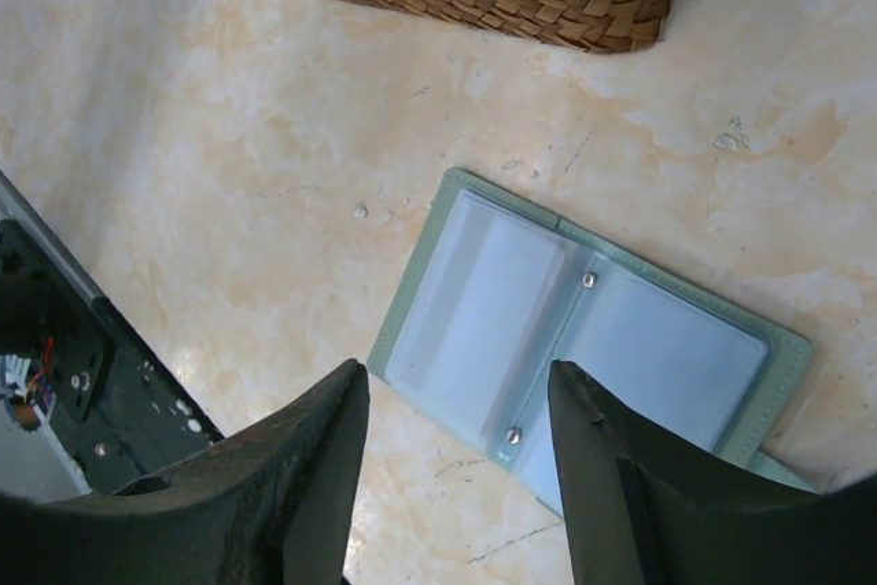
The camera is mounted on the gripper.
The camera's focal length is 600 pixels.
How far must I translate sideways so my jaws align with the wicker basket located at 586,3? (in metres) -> 0.039 m right
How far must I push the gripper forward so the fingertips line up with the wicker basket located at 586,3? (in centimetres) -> 11.1 cm
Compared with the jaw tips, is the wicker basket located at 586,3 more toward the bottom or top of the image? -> top
